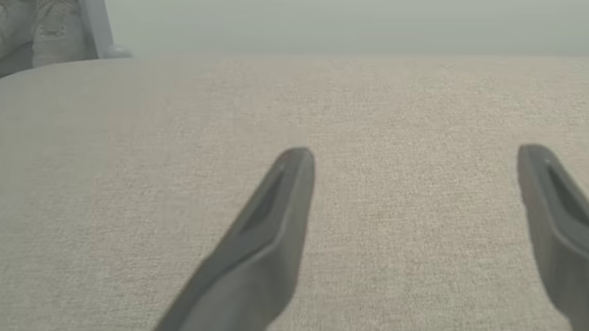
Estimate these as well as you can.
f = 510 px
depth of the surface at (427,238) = 27.8 centimetres
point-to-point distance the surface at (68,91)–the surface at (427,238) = 31.9 centimetres
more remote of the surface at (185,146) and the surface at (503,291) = The surface at (185,146)
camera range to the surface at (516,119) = 36.2 centimetres
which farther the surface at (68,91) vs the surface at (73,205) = The surface at (68,91)
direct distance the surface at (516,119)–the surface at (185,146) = 23.3 centimetres
